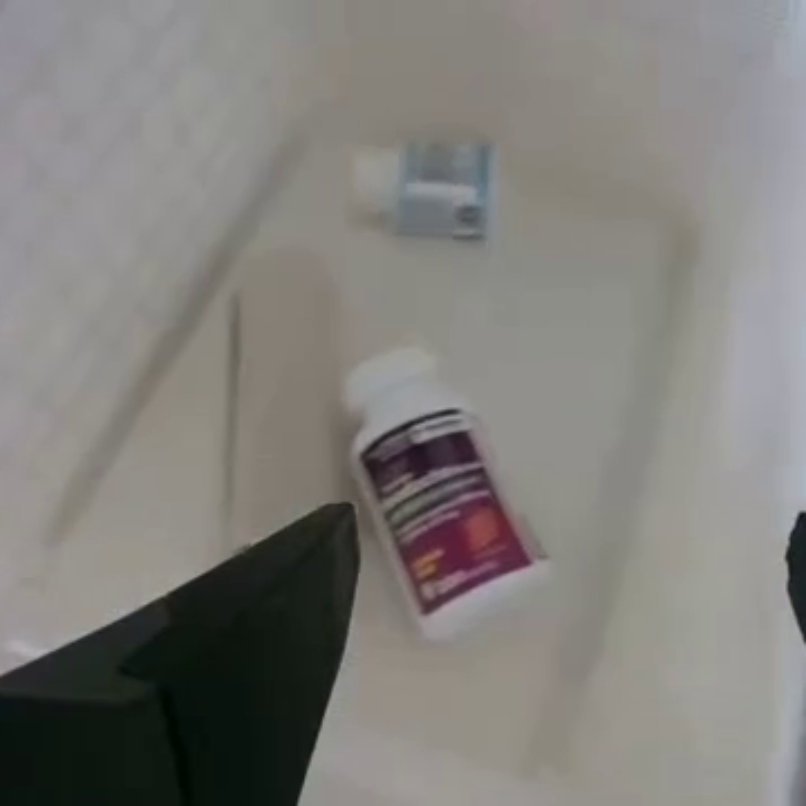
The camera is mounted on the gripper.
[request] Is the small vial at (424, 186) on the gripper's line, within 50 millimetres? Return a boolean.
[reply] False
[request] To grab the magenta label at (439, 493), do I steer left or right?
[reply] Left
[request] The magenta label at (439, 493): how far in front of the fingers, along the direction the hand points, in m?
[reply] 0.179 metres
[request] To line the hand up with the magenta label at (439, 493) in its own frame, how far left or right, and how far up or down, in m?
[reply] 0.039 metres left, 0.082 metres down
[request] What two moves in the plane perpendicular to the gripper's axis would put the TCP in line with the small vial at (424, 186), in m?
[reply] 0.061 metres left, 0.033 metres up
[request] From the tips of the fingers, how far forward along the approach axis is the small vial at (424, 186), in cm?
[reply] 35.5 centimetres
